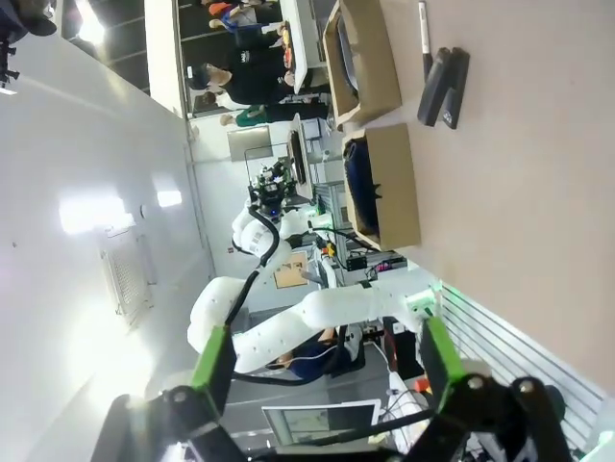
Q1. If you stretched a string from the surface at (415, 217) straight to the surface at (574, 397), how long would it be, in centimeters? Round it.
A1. Approximately 46 cm

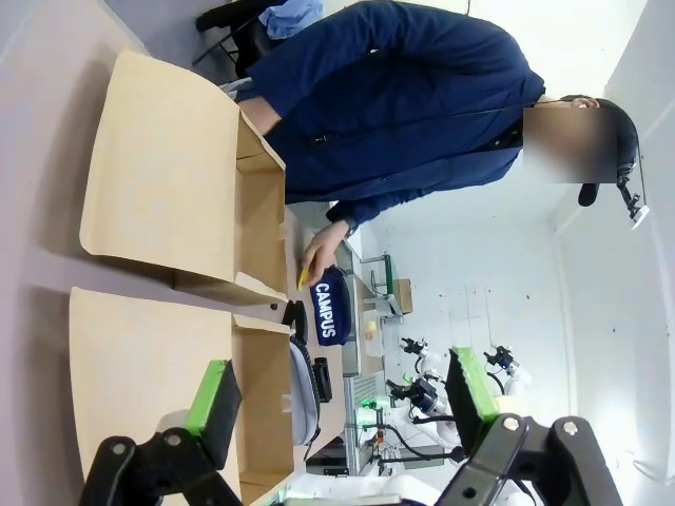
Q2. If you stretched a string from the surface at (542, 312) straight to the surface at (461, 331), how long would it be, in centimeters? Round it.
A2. Approximately 82 cm

